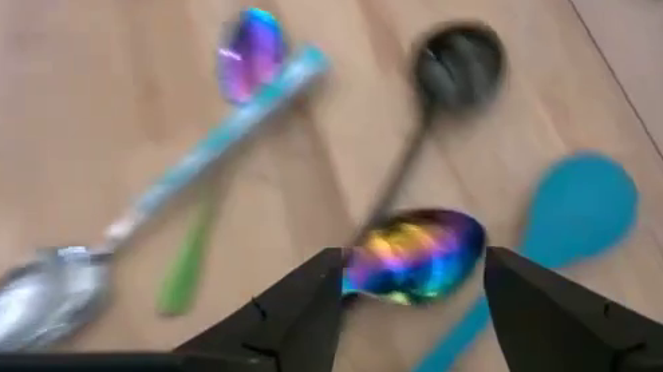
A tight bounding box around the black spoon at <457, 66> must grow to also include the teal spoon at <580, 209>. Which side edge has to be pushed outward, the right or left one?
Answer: right
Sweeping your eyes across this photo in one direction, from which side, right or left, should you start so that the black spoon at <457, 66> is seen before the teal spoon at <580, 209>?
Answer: left
